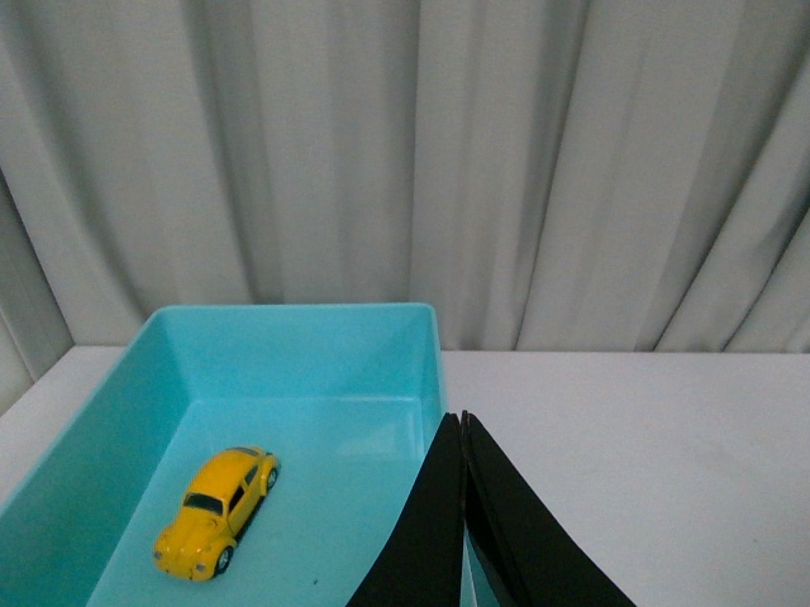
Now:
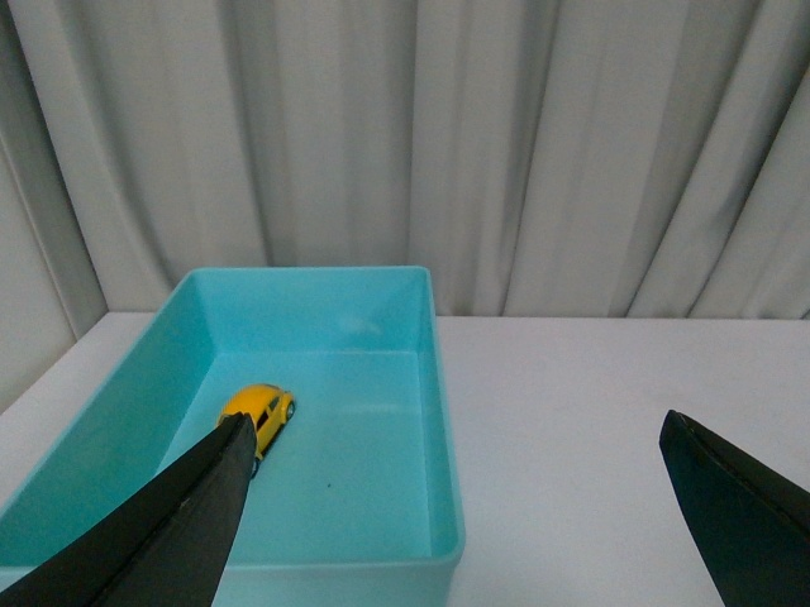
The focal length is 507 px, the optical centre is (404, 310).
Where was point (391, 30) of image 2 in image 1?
[391, 27]
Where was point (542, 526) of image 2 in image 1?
hidden
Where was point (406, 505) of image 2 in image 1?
hidden
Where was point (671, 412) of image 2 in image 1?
on the gripper
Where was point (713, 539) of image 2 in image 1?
on the gripper
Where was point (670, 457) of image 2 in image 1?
on the gripper
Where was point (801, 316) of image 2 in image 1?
out of view
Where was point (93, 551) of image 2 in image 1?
on the gripper
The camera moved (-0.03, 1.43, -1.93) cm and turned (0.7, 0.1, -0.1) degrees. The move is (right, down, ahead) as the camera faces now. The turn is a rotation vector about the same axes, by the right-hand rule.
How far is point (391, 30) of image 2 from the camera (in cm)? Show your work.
Match in image 1: (391, 27)
Lens distortion: small
Without the rotation = (391, 27) rotated by (-0.7, -0.1, 0.1) degrees = (391, 35)
Parallax in y = 35 - 30 = 5 px, too small to triangulate
Estimated depth ~ 41.1 cm
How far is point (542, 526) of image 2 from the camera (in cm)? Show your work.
Match in image 1: hidden, so can't triangulate
Estimated depth ~ 37.3 cm
